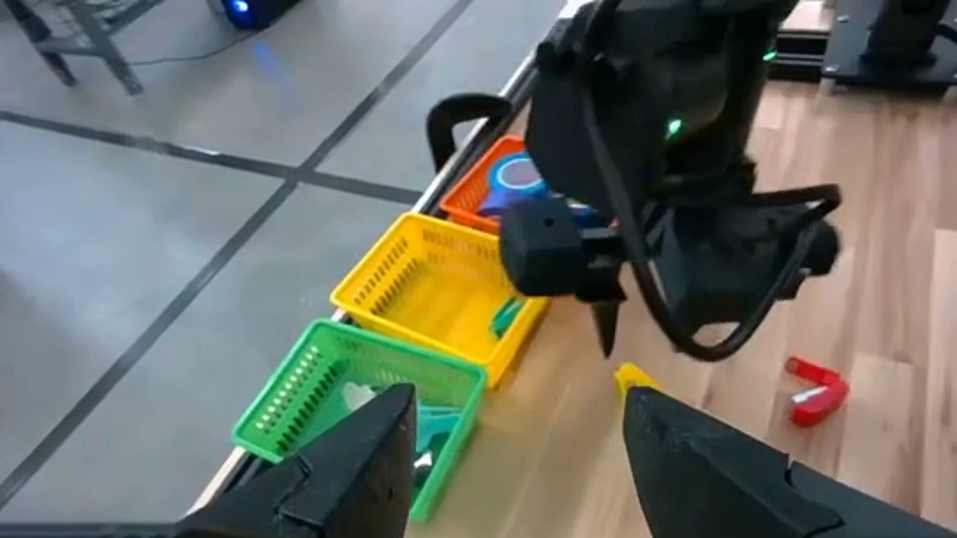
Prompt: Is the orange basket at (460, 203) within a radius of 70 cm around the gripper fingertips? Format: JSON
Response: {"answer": true}

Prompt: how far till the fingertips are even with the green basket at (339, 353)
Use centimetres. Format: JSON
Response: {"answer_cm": 32.8}

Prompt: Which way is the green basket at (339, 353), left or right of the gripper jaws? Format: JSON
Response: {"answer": "left"}

